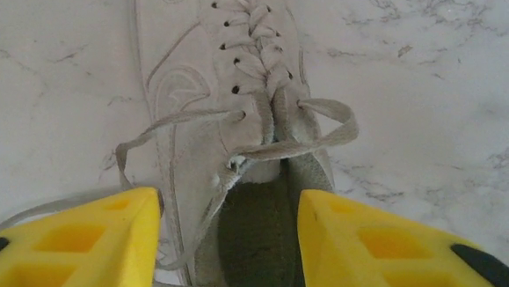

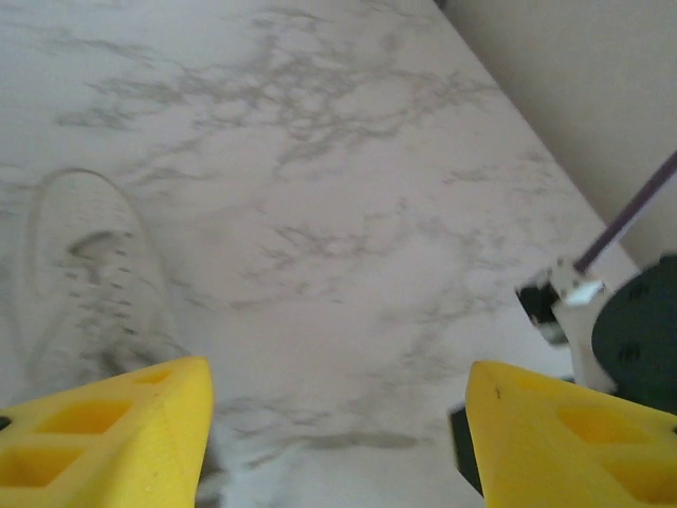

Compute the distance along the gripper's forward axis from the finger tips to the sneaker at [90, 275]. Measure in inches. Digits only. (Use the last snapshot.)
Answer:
5.5
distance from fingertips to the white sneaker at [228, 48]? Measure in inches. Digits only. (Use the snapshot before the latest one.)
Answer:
3.1
